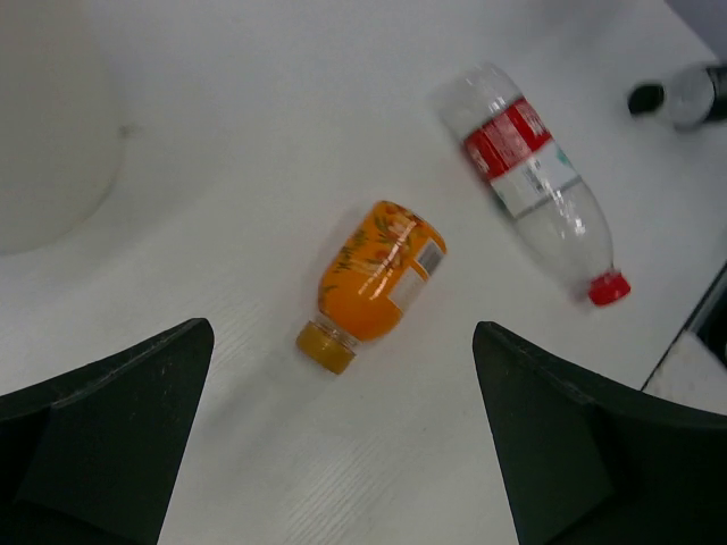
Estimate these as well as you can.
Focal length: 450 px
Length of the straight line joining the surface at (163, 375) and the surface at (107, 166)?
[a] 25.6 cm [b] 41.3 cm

a

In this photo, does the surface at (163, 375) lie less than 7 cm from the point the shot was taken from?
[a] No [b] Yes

a

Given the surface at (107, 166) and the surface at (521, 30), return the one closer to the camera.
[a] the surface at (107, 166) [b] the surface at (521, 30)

a

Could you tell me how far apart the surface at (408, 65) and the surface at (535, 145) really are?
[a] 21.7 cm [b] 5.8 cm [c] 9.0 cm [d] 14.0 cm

d

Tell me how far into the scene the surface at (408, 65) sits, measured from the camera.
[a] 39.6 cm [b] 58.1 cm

a

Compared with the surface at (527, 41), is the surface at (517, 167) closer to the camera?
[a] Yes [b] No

a

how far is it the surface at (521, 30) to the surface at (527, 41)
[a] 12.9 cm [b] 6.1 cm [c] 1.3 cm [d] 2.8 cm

c

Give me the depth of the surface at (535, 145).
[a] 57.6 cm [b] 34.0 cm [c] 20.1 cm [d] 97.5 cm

b

